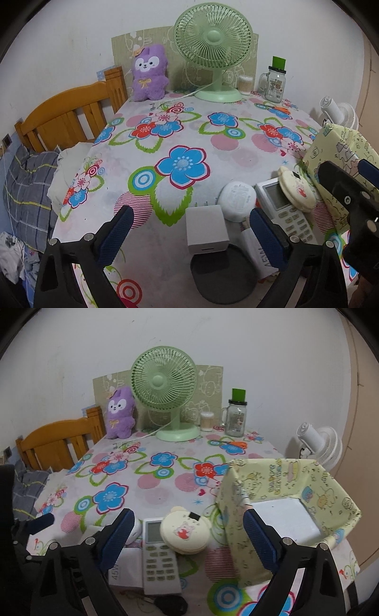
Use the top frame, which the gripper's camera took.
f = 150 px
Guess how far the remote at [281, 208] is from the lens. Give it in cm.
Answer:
~14.5 cm
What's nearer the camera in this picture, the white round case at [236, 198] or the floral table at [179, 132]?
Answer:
the white round case
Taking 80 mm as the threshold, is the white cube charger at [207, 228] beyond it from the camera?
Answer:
yes
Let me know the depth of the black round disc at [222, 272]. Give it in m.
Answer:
~0.102 m
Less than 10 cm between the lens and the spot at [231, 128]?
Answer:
no
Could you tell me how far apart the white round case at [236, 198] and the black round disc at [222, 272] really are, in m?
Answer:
~0.087 m
